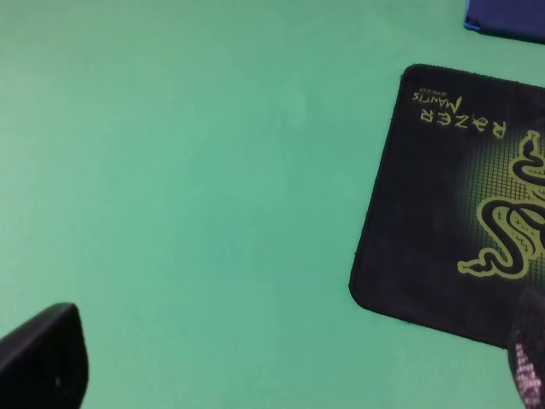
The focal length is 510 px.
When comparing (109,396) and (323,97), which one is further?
(323,97)

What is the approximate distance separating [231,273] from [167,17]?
0.289 m

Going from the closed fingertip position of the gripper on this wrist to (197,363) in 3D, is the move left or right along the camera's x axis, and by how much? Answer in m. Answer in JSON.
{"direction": "left", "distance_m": 0.057}

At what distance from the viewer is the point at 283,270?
0.379 metres

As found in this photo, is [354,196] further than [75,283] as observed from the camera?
Yes

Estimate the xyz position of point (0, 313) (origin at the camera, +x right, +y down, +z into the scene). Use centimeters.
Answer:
(-19.5, 7.5, 36.7)

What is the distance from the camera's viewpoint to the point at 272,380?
34.0cm

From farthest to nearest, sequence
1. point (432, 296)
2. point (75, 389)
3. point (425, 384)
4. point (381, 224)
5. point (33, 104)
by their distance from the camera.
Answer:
point (33, 104) > point (381, 224) > point (432, 296) > point (425, 384) > point (75, 389)

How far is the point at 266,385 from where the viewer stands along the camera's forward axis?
33.9cm

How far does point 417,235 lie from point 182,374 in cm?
19.6

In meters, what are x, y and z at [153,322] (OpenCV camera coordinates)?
(-0.086, 0.080, 0.362)

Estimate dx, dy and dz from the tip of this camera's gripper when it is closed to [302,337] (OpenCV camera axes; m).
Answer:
(0.014, 0.059, 0.230)

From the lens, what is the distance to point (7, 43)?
50.7cm

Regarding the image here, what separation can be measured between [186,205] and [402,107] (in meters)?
0.207

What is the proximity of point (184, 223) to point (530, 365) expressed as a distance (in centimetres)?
33.0

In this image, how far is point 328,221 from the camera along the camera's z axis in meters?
0.399

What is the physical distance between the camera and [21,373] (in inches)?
3.40

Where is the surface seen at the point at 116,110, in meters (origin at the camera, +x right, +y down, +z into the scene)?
(-0.143, -0.087, 0.461)

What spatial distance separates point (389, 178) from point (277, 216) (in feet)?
0.317

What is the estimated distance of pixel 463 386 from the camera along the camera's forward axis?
0.334 meters

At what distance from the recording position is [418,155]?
429 millimetres

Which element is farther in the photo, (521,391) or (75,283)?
(75,283)

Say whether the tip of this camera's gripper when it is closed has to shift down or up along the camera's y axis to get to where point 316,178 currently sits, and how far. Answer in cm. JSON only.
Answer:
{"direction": "up", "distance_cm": 5.4}

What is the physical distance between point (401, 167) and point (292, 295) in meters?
0.142

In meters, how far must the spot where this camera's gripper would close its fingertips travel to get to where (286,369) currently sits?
0.233

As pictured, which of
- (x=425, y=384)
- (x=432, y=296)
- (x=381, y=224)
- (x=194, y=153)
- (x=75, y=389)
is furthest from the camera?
(x=194, y=153)

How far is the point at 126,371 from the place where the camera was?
112mm
